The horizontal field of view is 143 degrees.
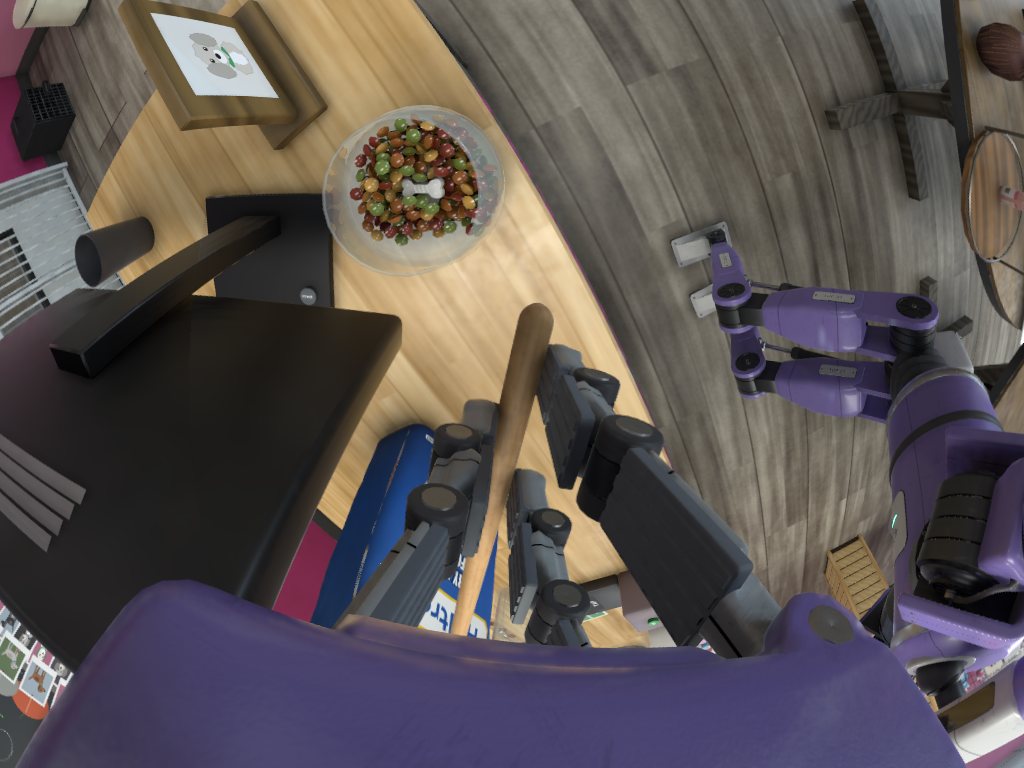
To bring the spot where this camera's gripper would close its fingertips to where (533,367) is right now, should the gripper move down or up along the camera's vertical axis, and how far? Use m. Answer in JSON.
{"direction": "up", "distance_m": 0.030}

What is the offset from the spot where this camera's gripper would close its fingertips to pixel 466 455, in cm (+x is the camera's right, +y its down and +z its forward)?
(-1.2, -0.3, -2.8)

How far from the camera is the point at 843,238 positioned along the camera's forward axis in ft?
3.663

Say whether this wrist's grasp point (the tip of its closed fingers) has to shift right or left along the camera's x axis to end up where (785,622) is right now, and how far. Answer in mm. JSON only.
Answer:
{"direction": "right", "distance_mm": 34}

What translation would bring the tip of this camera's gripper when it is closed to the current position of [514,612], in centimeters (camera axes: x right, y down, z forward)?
(0.2, 4.6, -3.2)

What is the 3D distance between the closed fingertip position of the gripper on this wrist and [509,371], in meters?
0.029

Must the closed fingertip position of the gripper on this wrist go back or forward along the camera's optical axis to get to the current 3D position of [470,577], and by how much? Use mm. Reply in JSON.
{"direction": "forward", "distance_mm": 46}

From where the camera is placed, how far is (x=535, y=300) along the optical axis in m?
0.486

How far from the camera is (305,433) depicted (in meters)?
0.194

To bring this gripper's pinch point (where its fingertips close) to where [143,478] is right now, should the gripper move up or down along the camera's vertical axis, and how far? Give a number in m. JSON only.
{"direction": "down", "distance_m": 0.023}

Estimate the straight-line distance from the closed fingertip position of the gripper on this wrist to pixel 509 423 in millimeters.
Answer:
12

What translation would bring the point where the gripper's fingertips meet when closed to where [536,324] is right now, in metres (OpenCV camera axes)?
(0.009, -0.044, -0.008)

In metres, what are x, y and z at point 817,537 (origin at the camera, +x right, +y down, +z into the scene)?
(2.050, 1.030, 2.093)

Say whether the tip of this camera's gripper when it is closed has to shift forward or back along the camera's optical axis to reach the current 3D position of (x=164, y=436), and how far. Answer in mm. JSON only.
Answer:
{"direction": "forward", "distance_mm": 23}

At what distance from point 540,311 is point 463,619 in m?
0.177

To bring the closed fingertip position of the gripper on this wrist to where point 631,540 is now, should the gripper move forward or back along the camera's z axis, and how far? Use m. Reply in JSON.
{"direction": "back", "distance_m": 0.072}

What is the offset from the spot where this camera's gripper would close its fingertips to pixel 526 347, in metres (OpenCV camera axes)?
(0.006, -0.037, -0.004)

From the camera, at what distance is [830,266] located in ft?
3.880
